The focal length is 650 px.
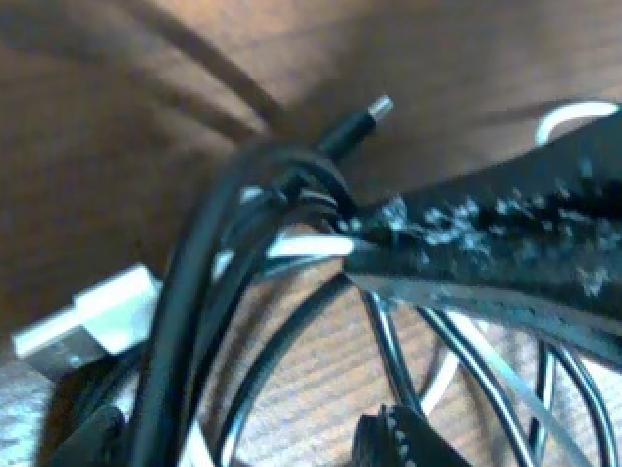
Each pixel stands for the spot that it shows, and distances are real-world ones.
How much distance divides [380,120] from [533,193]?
0.201ft

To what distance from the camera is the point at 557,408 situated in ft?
0.632

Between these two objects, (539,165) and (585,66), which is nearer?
(539,165)

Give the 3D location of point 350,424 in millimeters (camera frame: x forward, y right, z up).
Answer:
(153, 9, -45)

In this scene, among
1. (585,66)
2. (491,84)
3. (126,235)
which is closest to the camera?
(126,235)

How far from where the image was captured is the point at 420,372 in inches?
6.47

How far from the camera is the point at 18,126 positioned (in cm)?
11.0

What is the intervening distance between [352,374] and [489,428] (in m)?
0.050

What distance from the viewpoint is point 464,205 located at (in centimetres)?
10.6

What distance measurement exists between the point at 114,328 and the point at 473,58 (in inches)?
4.46

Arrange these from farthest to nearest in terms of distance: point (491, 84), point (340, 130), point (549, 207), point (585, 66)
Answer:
1. point (585, 66)
2. point (491, 84)
3. point (340, 130)
4. point (549, 207)

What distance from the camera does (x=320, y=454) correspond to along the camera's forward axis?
14.9cm

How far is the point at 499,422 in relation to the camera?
0.181 m

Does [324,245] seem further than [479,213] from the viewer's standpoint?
Yes

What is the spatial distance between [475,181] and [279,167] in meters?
0.041

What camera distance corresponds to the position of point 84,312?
11.1cm

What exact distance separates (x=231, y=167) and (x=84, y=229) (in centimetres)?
3.1

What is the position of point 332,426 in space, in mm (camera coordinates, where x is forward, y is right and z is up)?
(151, 5, -44)

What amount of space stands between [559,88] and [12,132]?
0.147 m

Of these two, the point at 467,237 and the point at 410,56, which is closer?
the point at 467,237

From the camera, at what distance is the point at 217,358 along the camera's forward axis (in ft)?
0.439

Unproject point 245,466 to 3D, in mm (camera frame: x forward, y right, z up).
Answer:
(139, -14, -50)

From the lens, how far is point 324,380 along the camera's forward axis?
0.149m
